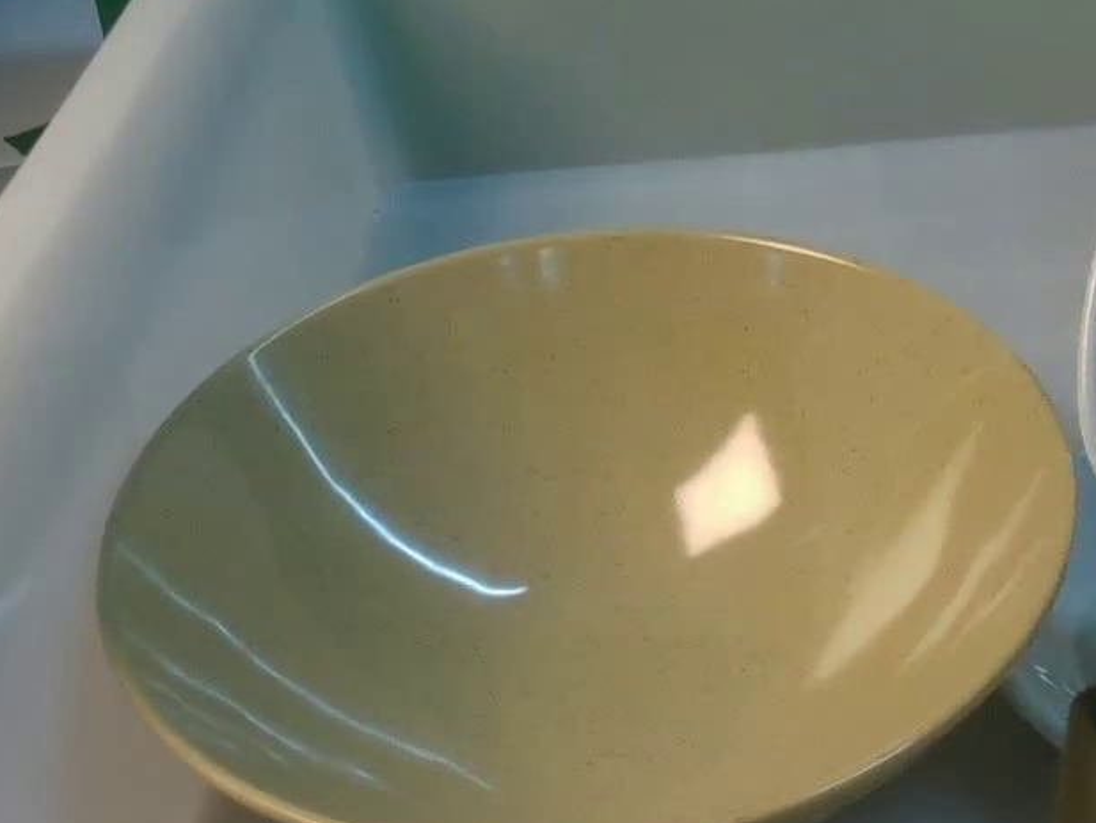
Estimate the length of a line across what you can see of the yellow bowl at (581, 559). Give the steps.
Physical span ≈ 21.2 cm
Edge pixels: (99, 576), (1071, 516)
Apparent span = √((1071 − 99)² + (576 − 516)²) = 974 px
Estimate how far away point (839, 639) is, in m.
0.40
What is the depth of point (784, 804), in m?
0.28
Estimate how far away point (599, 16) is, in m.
0.62
